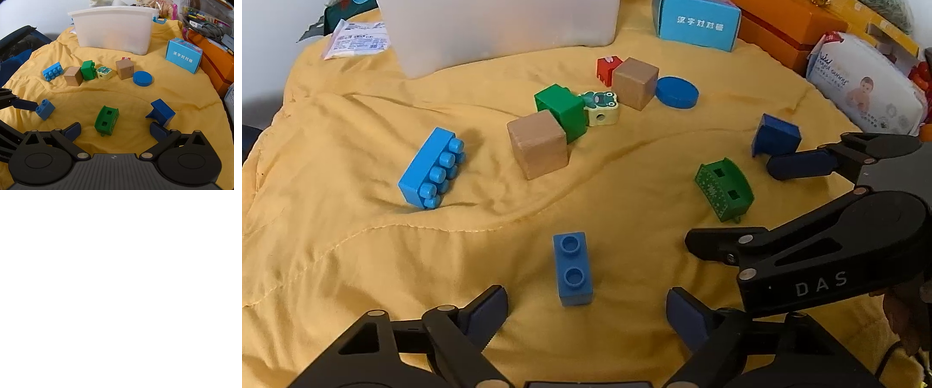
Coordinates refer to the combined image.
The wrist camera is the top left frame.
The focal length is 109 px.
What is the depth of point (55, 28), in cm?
71.8
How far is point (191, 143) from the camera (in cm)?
5.7
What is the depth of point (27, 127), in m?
0.138
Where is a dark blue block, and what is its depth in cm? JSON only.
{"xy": [162, 112], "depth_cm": 12.2}
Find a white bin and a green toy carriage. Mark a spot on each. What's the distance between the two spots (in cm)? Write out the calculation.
White bin: at (114, 36), depth ≈ 27.1 cm
Green toy carriage: at (106, 120), depth ≈ 14.0 cm
Difference across the image ≈ 20.2 cm
Depth difference = 27.1 − 14.0 = 13.1 cm
Total distance = √(difference across the image² + depth difference²) = √(20.2² + 13.1²) = 24.1 cm
